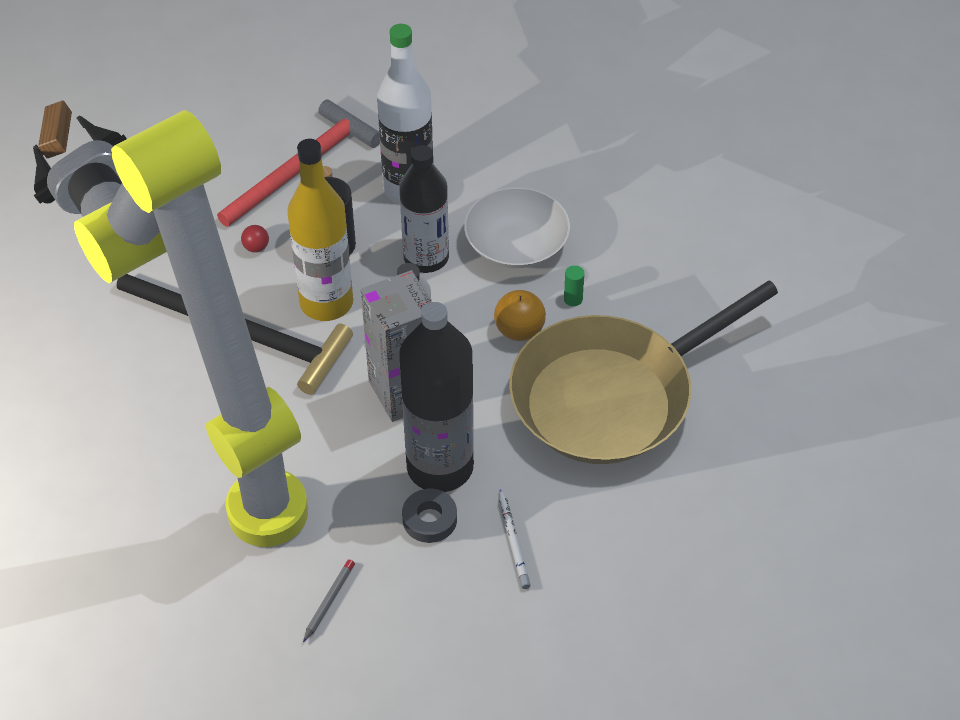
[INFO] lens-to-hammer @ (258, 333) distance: 235 cm.
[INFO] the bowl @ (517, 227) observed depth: 249 cm.
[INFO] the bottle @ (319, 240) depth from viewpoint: 226 cm.
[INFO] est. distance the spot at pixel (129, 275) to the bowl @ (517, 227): 56 cm.
